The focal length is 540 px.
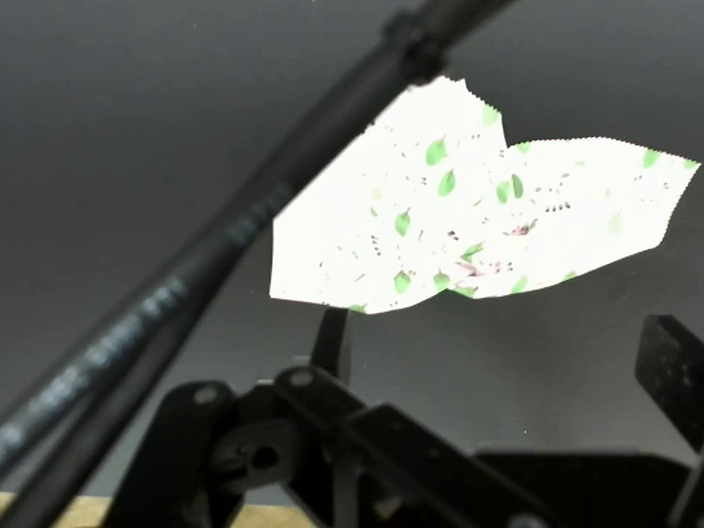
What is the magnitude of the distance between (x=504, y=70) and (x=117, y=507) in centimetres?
31.6

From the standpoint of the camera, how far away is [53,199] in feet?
1.259

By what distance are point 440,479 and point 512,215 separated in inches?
11.89

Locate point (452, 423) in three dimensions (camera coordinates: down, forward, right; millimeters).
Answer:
(146, 485, 92)

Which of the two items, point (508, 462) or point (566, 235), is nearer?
point (508, 462)

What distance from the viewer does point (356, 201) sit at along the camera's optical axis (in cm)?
36.6

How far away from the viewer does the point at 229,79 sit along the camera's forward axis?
337 mm

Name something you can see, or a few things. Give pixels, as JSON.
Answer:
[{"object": "cable", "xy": [166, 293]}]

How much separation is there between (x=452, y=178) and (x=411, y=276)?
7.4 cm

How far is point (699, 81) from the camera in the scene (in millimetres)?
323

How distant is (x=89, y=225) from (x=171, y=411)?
12.88 inches

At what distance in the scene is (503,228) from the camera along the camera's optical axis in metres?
0.362

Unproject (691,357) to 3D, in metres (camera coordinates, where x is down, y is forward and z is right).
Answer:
(0.023, 0.127, 0.084)

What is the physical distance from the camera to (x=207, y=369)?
46.1 cm

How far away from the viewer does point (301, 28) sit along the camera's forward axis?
320mm

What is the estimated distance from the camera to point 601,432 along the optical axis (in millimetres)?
488

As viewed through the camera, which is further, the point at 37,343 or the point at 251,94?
the point at 37,343

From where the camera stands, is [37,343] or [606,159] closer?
[606,159]
